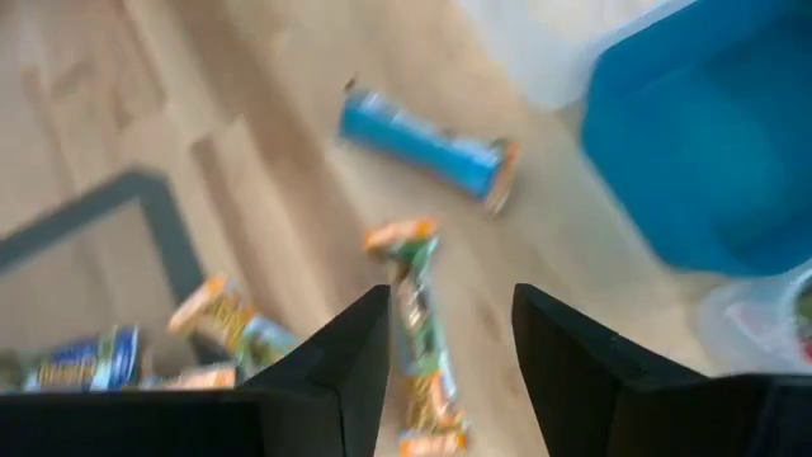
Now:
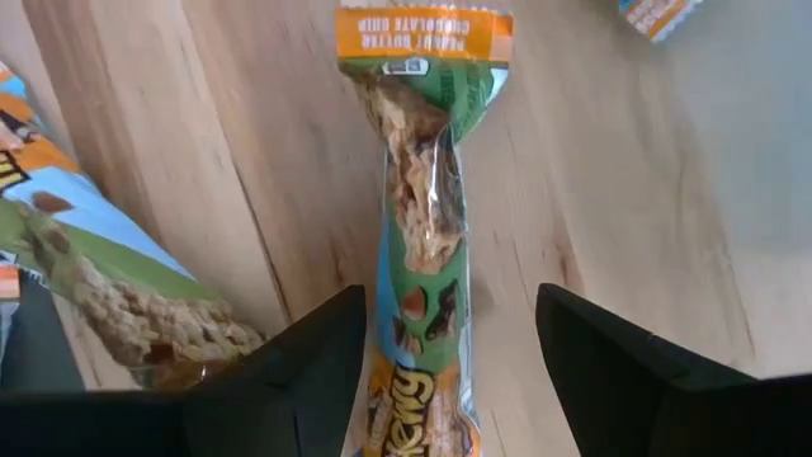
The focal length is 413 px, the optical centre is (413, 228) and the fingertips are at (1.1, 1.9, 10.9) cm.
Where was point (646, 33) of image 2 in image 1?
[491, 210]
